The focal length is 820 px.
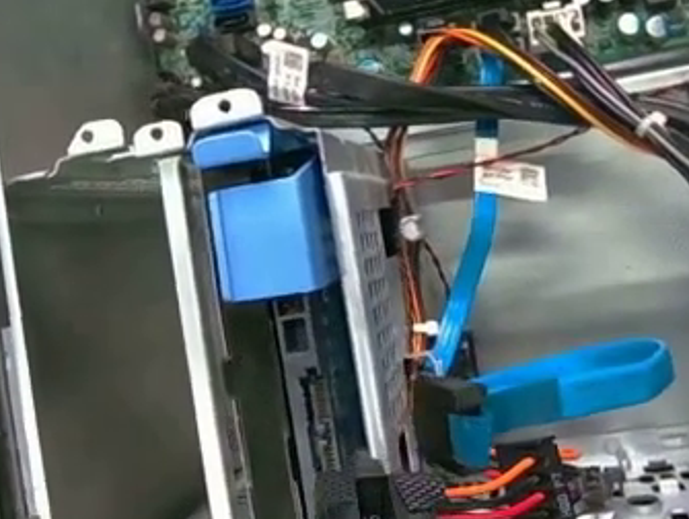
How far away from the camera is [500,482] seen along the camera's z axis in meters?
0.18

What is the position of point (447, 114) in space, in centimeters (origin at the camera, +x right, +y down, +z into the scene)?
(3.3, -4.7, 26.4)

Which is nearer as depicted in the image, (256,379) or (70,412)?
(256,379)

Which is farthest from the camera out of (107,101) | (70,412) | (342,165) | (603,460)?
(603,460)

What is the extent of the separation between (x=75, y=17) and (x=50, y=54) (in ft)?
0.10

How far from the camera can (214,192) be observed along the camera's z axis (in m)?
0.19

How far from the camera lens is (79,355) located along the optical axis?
251mm

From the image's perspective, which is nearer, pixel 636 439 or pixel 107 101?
pixel 107 101

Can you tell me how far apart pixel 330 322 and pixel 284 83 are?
9.6cm

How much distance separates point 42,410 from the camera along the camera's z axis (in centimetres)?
22.4

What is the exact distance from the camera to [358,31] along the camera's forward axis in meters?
0.32

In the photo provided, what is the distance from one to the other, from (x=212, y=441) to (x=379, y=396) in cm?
4.1

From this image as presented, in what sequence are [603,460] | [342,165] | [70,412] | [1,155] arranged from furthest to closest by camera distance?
[603,460] → [70,412] → [342,165] → [1,155]

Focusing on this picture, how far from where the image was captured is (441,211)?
33.3cm

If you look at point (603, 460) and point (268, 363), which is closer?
point (268, 363)

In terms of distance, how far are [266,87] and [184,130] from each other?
77 millimetres

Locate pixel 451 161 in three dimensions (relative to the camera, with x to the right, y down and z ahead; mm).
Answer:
(43, -40, 331)

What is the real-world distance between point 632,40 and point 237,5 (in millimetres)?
153

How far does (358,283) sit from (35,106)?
0.11m

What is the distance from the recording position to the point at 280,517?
196 millimetres

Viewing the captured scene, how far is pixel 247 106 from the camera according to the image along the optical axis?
0.606 ft

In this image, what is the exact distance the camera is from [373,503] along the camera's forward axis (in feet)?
0.51

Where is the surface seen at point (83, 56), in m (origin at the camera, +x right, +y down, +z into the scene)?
(-0.086, -0.067, 0.263)
